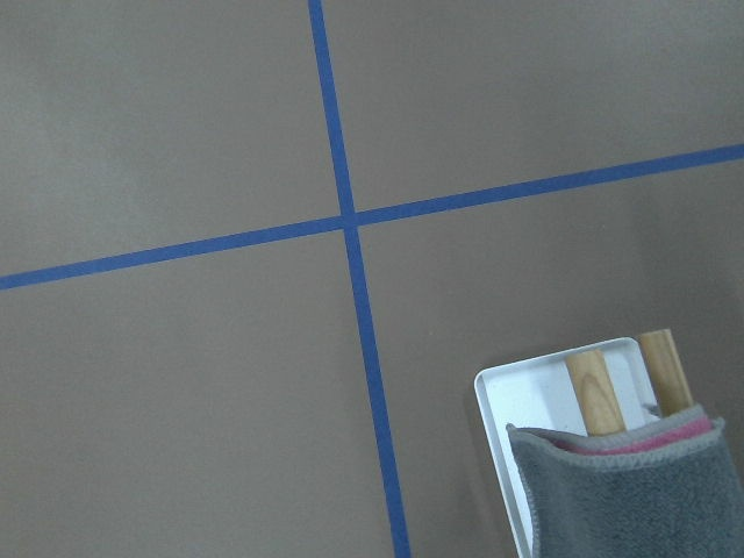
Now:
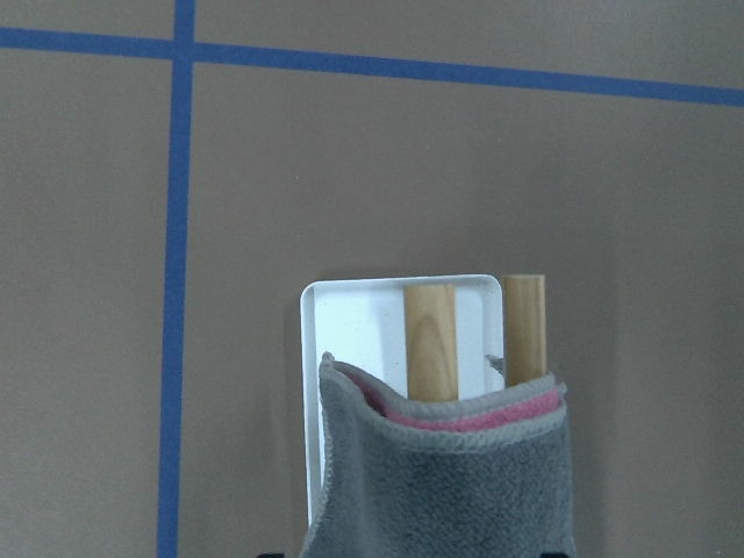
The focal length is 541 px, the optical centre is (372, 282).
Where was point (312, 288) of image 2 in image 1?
[481, 376]
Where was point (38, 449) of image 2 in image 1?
[300, 540]
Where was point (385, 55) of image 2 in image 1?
[495, 185]
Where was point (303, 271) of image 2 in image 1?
[471, 364]
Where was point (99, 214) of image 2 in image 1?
[313, 351]
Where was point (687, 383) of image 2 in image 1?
out of view
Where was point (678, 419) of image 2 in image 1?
out of view
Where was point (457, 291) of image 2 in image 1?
[604, 353]
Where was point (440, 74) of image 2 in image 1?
[541, 188]
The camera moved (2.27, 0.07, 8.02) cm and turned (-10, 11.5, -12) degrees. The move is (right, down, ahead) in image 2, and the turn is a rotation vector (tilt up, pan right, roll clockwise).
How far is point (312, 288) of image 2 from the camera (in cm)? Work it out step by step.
In image 1: (481, 376)
Lens distortion: small
Corrected for the turn = (481, 376) rotated by (10, -11.5, 12) degrees = (359, 289)
Shift in x = 359 - 312 = 47 px
Pixels from centre = 359 - 372 = -13 px
Depth = (focal length * move right - pixels from centre * move ahead) / shift = (541 * 2.27 - (-13) * 8.02) / 47 = (1228.07 - (-104.26)) / 47 = 1332.33 / 47 = 28.3 cm
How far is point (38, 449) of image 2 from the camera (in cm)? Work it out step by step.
In image 1: (300, 540)
Lens distortion: small
Corrected for the turn = (300, 540) rotated by (10, -11.5, 12) degrees = (151, 412)
Shift in x = 151 - 38 = 113 px
Pixels from centre = 151 - 372 = -221 px
Depth = (focal length * move right - pixels from centre * move ahead) / shift = (541 * 2.27 - (-221) * 8.02) / 113 = (1228.07 - (-1772.42)) / 113 = 3000.49 / 113 = 26.6 cm
